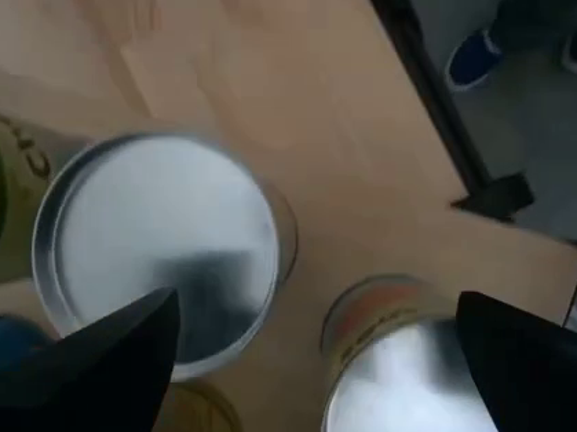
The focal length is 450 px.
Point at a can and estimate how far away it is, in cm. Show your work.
Position in the image: (161, 218)
Endpoints: (44, 202), (273, 294)
Apparent size = √((273 − 44)² + (294 − 202)²) = 247 px
Actual size ≈ 6.8 cm
Distance from the camera = focal length × actual size ÷ apparent size = 450 × 6.8 ÷ 247 = 12.4 cm
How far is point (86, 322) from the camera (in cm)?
12.4
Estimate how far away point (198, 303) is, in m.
0.120
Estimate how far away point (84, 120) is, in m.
0.221
